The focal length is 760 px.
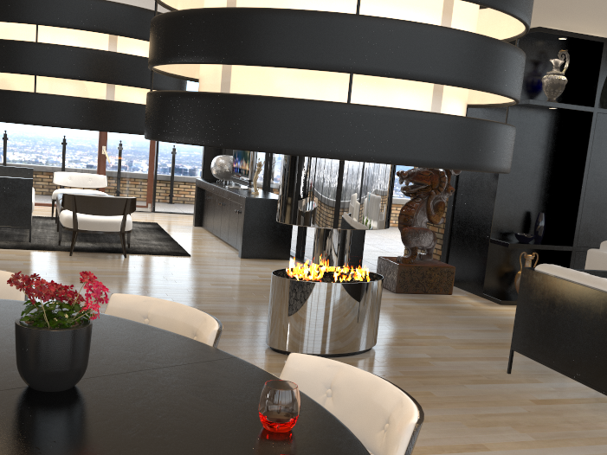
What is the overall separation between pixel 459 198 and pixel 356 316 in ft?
12.4

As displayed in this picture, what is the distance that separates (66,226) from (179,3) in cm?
753

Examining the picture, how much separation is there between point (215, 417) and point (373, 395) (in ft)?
1.61

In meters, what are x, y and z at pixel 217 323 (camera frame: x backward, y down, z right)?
(-2.59, 0.33, -0.29)

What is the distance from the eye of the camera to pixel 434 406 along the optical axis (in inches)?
173

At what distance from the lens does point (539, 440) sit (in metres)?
3.98

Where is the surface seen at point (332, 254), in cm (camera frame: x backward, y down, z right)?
(-527, 19, 20)

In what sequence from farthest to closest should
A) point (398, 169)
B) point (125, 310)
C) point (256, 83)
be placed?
point (398, 169), point (125, 310), point (256, 83)

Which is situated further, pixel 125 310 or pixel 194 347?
pixel 125 310

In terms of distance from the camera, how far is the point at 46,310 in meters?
1.91

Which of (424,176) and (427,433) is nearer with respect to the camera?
(427,433)

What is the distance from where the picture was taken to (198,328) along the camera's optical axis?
2.66 meters

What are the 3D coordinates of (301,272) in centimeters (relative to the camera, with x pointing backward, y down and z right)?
(-520, 31, -1)

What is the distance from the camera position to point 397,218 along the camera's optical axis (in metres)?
8.56

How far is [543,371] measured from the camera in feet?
17.6

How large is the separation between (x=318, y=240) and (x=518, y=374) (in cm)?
167

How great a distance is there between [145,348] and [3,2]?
114 centimetres

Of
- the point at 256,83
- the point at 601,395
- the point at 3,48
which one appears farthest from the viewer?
the point at 601,395

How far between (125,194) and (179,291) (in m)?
6.61

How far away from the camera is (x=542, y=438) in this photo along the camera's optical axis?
4021mm

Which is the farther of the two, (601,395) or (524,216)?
(524,216)

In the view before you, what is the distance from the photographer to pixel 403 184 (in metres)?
8.53

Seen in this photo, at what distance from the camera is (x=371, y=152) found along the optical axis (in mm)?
889
